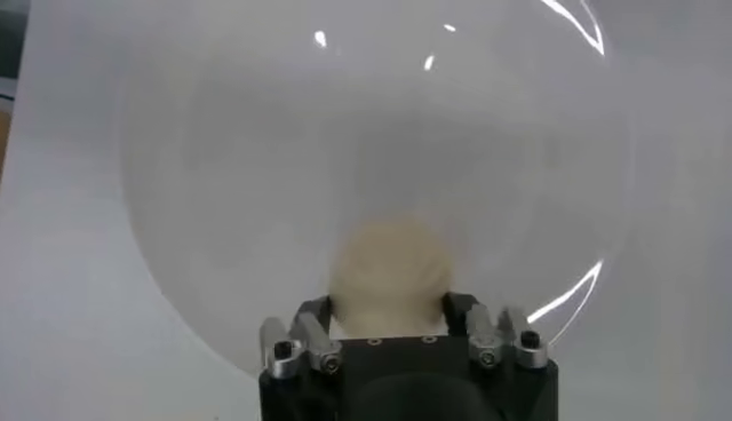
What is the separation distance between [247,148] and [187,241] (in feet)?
0.23

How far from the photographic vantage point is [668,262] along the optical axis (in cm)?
26.8

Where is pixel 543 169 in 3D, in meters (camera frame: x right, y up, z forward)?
(0.117, 0.030, 0.255)

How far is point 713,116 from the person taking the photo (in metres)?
0.27

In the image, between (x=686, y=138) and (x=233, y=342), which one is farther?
(x=686, y=138)

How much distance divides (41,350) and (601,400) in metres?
0.37

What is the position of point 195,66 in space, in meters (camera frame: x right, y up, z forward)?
(-0.106, 0.089, 0.227)

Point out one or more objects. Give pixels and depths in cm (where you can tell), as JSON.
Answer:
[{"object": "plate", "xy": [286, 137], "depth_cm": 24.1}, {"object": "baozi", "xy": [389, 265]}]

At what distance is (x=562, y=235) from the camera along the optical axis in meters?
0.26

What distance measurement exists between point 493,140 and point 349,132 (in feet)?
0.32

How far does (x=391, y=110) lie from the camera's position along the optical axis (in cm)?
24.9

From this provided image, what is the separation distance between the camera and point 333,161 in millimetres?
245

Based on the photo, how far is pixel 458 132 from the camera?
0.25 m

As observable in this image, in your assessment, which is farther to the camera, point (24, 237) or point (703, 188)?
point (703, 188)

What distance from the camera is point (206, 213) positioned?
234 millimetres

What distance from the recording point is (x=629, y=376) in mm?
265

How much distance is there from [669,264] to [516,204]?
12.4 centimetres
